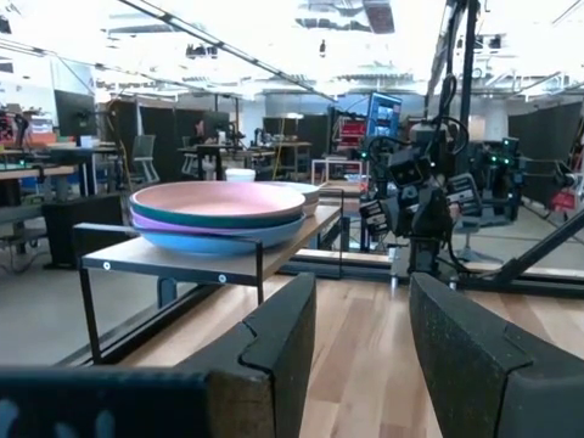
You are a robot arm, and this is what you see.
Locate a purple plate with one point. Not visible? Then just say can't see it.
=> (166, 224)
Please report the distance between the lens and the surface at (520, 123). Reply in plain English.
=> 4383 millimeters, roughly.
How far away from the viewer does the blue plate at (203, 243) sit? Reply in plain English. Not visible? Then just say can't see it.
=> Its depth is about 395 millimeters.
